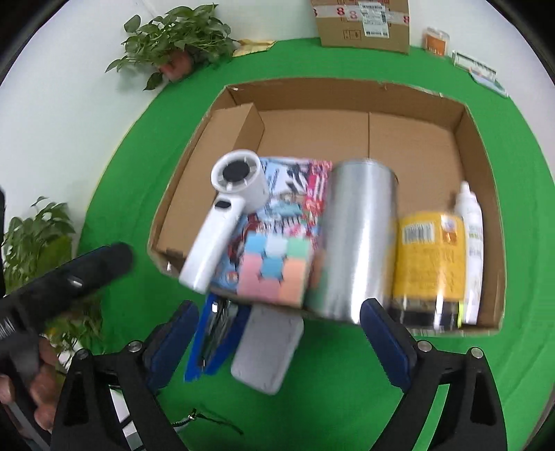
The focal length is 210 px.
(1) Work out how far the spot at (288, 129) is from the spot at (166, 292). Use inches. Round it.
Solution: Around 14 in, point to point.
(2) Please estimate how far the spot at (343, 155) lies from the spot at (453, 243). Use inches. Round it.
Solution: I get 8 in.
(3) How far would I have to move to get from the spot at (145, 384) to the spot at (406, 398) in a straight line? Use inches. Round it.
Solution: Around 3 in.
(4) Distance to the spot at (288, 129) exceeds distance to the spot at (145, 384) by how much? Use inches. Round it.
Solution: That's about 12 in.
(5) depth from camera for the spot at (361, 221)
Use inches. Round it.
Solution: Estimated at 7 in.
